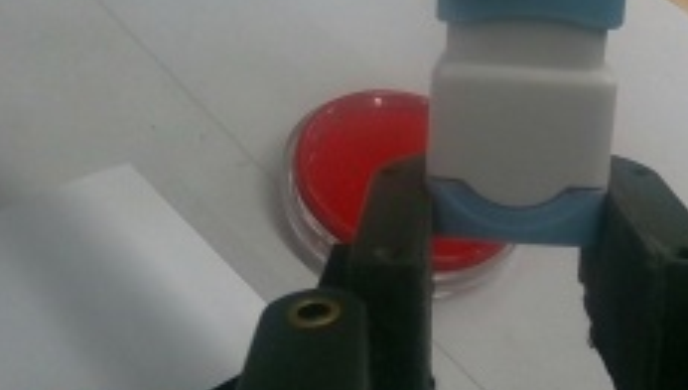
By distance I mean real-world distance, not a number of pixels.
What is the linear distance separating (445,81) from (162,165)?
0.480 ft

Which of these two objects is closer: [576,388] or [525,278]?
[576,388]

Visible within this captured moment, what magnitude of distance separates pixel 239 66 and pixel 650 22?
0.784 ft

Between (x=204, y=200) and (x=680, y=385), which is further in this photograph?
(x=204, y=200)

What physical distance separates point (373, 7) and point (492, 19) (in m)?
0.23

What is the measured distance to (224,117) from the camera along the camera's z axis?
227 millimetres

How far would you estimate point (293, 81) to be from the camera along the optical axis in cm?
24.7

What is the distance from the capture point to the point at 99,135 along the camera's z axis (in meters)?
0.21

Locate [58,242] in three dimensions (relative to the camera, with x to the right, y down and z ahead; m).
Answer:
(-0.069, 0.011, 0.173)

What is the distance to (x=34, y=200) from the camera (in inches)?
7.04

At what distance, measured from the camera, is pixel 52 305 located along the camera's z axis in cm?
16.3

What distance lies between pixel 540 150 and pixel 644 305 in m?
0.02

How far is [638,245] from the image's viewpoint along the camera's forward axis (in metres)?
0.07

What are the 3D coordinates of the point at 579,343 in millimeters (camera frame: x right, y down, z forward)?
(72, 46, 191)

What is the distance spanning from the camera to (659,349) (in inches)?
2.73

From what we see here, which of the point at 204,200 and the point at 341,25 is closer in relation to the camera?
the point at 204,200

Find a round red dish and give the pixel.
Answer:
(358, 165)

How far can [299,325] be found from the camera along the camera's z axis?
69mm
